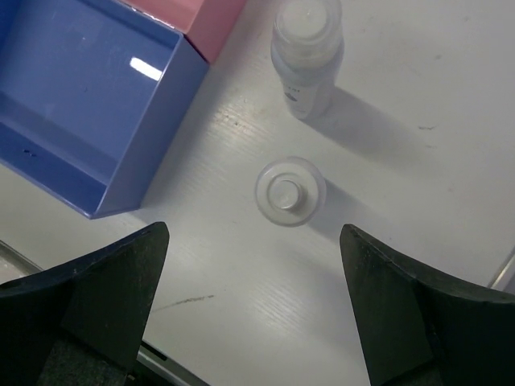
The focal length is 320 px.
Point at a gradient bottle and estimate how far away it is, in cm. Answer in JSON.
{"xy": [290, 191], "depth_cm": 16.8}
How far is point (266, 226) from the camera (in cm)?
31.3
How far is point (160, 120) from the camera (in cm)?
27.6
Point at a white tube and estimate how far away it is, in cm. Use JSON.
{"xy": [307, 56], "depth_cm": 15.8}
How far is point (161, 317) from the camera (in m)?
0.33
